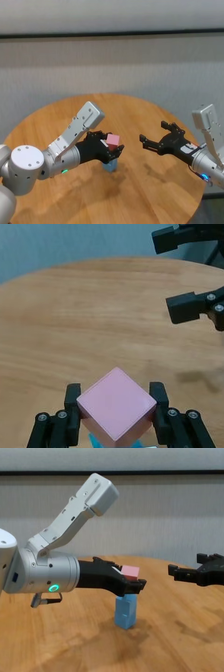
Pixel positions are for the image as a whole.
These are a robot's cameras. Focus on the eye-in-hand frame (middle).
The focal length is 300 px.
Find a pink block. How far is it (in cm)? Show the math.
Pixel: (116, 404)
Endpoints: (91, 385), (142, 435)
Size in pixels = √((142 − 91)² + (435 − 385)²) = 71 px
Physical size ≈ 3.7 cm
Depth = focal length × physical size ÷ size in pixels = 300 × 3.7 ÷ 71 = 15.6 cm
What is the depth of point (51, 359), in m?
0.337
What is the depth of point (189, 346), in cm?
31.1
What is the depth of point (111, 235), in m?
0.760
